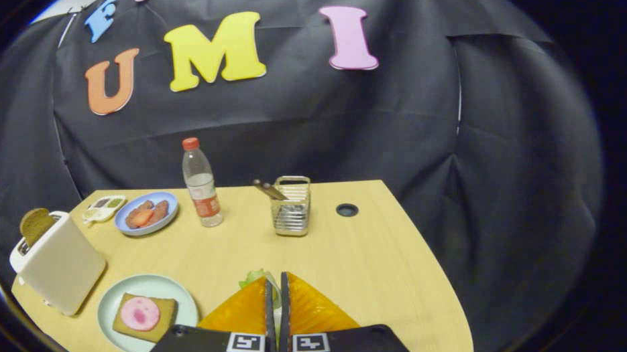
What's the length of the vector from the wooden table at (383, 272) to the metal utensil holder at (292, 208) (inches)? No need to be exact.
10
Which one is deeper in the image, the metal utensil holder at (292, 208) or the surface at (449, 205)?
surface at (449, 205)
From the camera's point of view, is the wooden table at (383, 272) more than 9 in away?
yes
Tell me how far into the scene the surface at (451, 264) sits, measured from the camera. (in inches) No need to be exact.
27
